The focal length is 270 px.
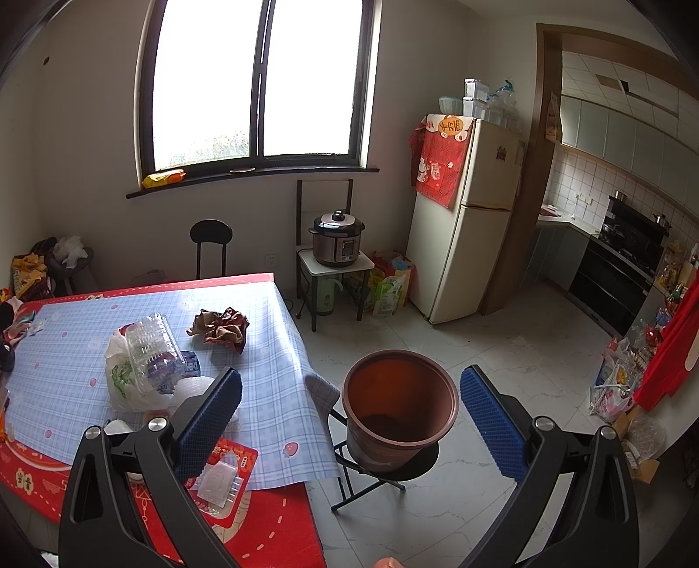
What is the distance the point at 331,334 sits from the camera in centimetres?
166.3

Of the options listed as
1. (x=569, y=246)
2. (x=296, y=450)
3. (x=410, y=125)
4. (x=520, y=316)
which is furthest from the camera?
(x=569, y=246)

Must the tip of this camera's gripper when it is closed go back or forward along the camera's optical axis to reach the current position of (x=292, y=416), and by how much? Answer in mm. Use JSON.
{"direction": "forward", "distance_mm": 279}

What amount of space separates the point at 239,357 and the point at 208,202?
3.811ft

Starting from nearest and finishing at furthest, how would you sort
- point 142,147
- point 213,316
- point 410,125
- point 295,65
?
point 213,316, point 142,147, point 295,65, point 410,125

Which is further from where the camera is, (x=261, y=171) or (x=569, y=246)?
(x=569, y=246)

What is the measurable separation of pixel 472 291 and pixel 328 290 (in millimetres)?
995

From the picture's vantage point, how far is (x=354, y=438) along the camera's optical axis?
545mm

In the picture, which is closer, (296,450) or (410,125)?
(296,450)

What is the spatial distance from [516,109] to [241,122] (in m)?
1.640

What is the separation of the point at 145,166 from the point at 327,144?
3.879ft

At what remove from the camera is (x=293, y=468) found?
1.107 feet

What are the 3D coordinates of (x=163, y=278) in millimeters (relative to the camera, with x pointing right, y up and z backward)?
(-1136, 73, -1378)

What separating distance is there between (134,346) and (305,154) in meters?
1.542

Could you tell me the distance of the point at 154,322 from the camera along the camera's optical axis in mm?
443

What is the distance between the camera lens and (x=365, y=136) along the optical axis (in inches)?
61.07

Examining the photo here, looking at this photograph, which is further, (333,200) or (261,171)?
(333,200)

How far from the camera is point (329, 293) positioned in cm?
173.9

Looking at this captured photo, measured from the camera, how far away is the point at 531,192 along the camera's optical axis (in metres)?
1.414

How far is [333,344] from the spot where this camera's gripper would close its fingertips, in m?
1.495

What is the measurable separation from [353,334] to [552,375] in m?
1.473

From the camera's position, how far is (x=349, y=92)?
1.428 meters

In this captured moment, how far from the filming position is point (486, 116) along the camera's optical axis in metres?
1.103

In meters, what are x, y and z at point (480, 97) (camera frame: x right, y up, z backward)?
(0.733, 1.068, -1.062)

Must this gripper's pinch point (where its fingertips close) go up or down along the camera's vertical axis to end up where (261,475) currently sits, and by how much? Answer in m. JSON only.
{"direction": "down", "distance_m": 0.255}

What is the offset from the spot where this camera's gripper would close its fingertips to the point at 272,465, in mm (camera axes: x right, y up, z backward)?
(-120, -240, -221)

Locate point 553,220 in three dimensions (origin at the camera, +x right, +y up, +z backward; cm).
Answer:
(192.4, 65.9, -191.5)
